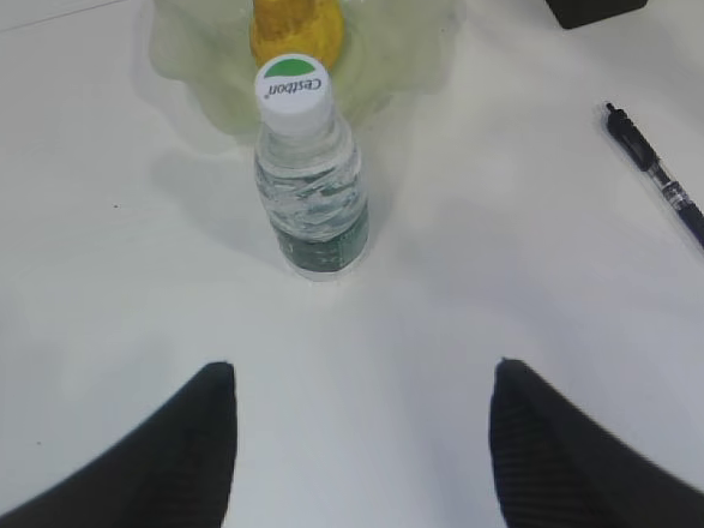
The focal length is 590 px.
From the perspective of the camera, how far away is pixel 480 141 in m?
0.43

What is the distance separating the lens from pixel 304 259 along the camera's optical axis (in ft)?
1.17

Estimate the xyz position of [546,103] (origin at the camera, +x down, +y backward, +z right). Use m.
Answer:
(-0.120, -0.442, 0.146)

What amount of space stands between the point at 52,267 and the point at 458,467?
0.982 feet

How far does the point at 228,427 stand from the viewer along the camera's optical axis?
0.368 feet

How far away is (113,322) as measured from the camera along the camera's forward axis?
1.293 feet

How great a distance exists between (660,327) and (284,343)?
239mm

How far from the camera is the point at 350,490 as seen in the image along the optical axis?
35.2cm

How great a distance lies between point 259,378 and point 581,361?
7.95 inches

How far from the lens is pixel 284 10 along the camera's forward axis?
1.256 feet

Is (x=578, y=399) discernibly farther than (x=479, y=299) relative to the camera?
No

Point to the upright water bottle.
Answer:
[311, 179]

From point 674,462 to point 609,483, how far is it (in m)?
0.33

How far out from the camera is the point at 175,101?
1.488 ft

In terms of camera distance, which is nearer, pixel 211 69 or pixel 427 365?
pixel 427 365

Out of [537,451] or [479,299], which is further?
[479,299]

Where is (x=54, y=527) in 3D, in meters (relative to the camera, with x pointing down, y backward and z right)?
(0.029, -0.066, -0.033)

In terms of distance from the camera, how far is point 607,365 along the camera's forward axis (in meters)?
0.37
